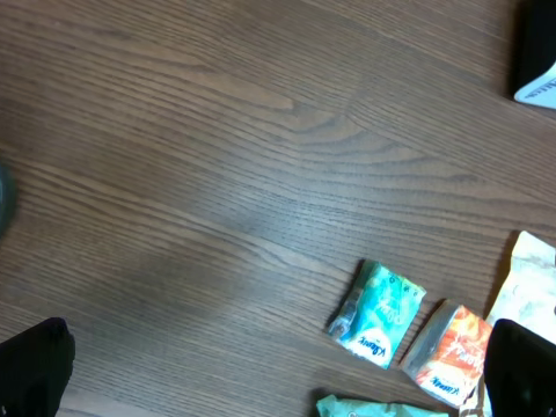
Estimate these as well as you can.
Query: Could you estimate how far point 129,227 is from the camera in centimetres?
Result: Approx. 30.0 cm.
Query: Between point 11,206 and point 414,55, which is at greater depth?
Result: Point 414,55.
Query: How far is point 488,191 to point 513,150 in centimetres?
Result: Approx. 4.9 cm.
